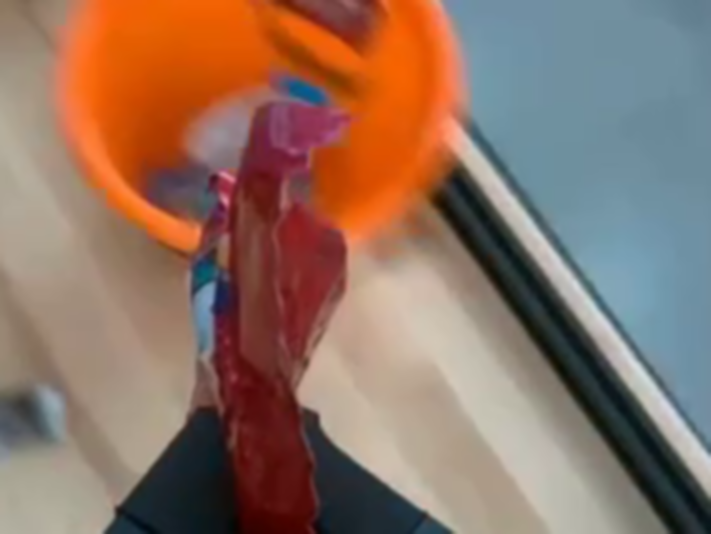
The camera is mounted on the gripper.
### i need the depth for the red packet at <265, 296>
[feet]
0.3 feet

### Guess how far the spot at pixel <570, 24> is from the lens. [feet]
5.3 feet

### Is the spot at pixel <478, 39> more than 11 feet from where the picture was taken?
No

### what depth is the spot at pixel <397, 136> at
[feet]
1.3 feet

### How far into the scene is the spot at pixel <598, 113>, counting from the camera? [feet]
5.1 feet

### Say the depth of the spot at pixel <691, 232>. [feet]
5.0 feet

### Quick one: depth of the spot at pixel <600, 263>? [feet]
4.8 feet

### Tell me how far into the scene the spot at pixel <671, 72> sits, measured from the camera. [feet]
5.3 feet

